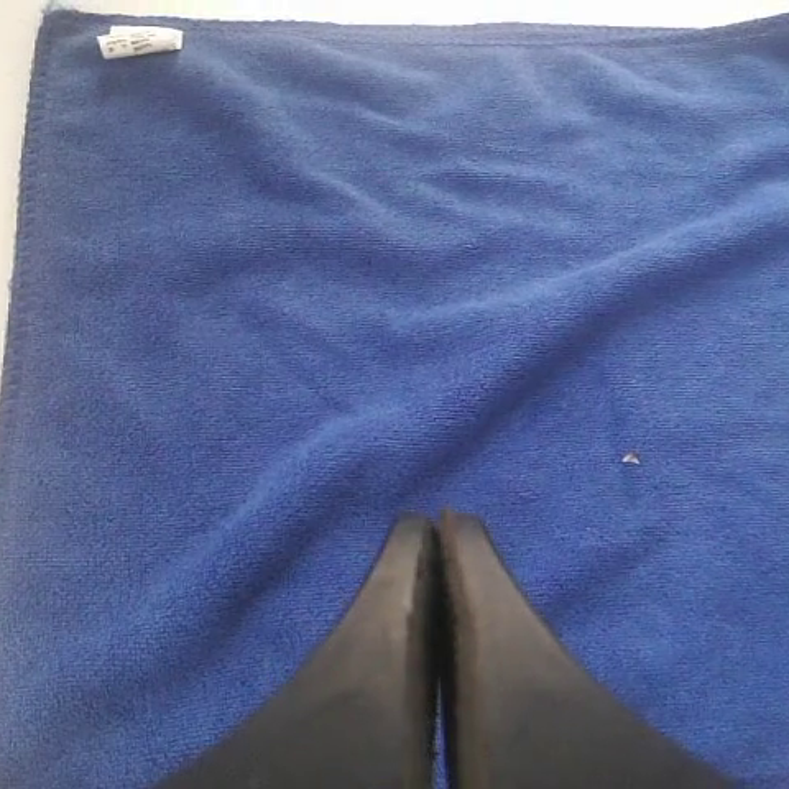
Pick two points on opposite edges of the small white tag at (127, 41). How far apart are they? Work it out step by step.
Actual size ≈ 3.2 cm
Edge pixels: (97, 41), (181, 41)
Apparent size = 181 − 97 = 84 px
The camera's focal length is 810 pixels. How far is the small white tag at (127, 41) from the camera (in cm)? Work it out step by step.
Depth = focal length × actual size / apparent size = 810 × 3.2 / 84 = 30.9 cm
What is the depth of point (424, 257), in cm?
28.7
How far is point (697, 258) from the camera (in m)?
0.295
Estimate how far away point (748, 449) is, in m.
0.270
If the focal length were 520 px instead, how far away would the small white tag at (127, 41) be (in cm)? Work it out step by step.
Depth = focal length × actual size / apparent size = 520 × 3.2 / 84 = 19.8 cm
